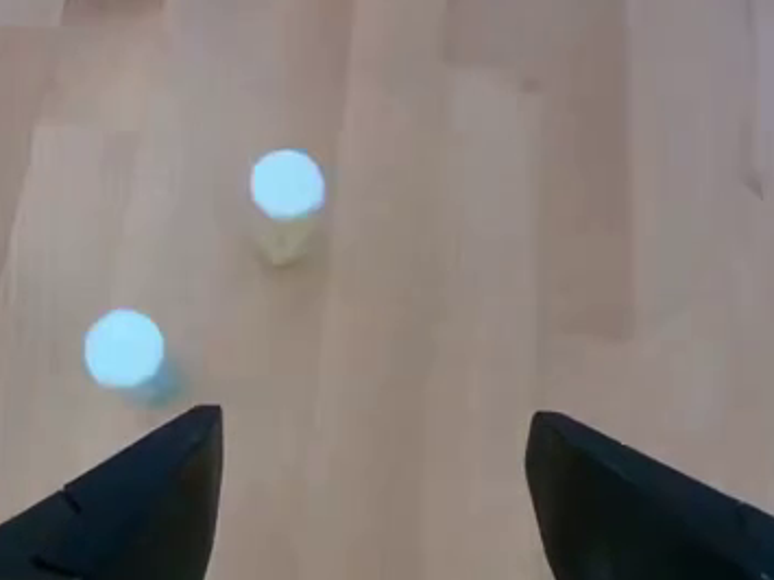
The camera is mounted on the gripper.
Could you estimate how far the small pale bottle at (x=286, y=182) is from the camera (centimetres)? 26.0
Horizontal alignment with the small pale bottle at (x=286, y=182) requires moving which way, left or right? left
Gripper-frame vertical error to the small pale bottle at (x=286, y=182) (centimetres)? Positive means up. 1.4
